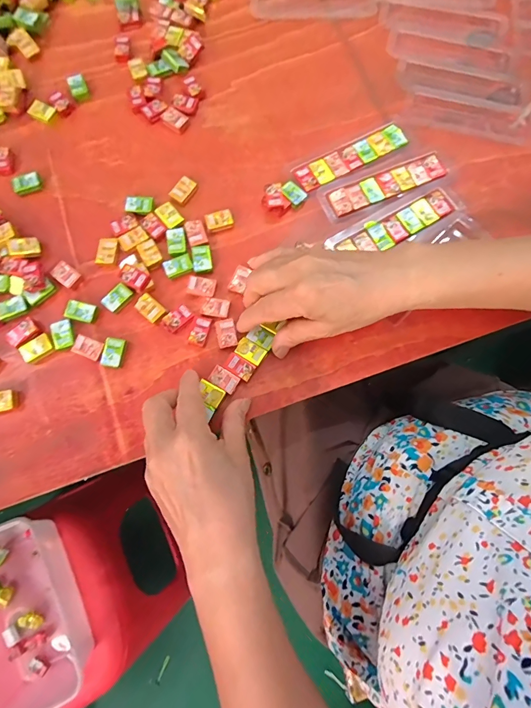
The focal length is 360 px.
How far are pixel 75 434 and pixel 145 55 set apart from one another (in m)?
0.399

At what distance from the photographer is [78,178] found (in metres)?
0.362

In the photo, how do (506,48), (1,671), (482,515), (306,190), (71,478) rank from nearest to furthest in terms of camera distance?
(482,515)
(71,478)
(306,190)
(506,48)
(1,671)

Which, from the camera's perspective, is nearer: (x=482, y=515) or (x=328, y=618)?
(x=482, y=515)

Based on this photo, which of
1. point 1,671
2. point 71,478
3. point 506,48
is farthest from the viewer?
point 1,671

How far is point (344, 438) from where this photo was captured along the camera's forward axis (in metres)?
0.375

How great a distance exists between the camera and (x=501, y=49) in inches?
15.27

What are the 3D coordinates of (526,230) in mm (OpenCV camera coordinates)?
(254, -120, 348)

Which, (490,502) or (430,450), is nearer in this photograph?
(490,502)

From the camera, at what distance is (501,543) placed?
21.1 cm

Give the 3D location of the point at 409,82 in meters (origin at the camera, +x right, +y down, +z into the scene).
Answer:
(0.151, -0.286, 0.378)

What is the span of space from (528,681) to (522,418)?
23.3 cm

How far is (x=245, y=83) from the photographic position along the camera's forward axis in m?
0.387

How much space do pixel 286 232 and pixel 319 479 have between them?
0.816 feet

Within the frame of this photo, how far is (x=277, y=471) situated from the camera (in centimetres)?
37.9

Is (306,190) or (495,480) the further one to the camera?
(306,190)

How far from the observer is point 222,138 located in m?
0.372

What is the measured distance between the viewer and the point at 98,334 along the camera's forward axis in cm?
32.5

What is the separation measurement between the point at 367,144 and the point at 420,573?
37.5 cm

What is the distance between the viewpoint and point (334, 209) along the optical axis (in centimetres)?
34.8

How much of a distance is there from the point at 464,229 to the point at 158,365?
12.36 inches

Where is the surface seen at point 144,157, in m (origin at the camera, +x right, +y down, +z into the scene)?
(-0.123, -0.201, 0.368)

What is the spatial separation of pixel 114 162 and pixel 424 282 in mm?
323
